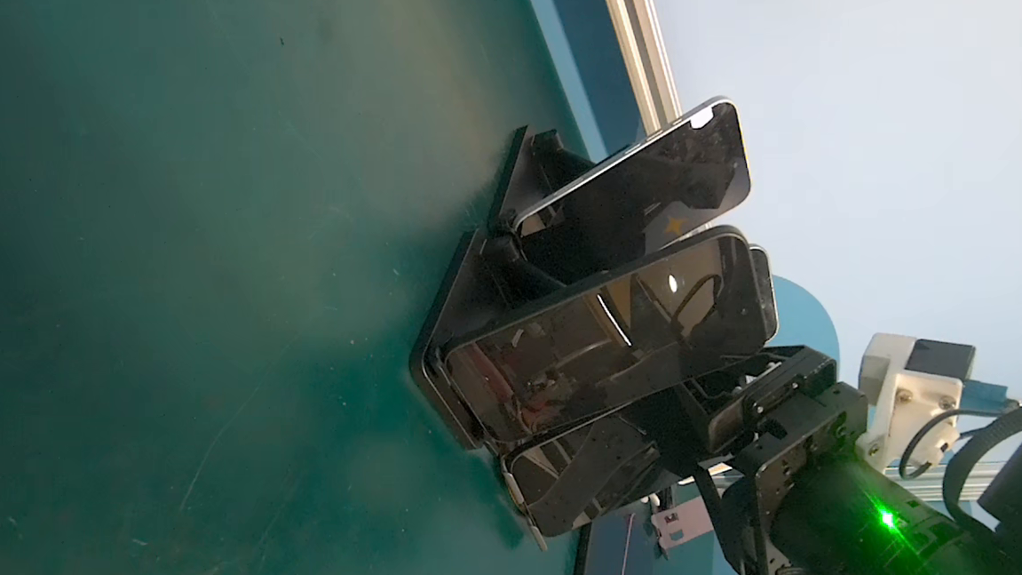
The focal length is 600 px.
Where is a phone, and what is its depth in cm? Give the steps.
Position in the image: (660, 322)
Endpoints: (461, 400), (769, 278)
Size in pixels = √((769 − 461)² + (400 − 278)²) = 331 px
True size ≈ 15.0 cm
Depth = focal length × true size ÷ size in pixels = 600 × 15.0 ÷ 331 = 27.2 cm
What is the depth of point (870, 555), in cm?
23.3
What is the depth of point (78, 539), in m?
0.162
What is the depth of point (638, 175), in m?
0.351
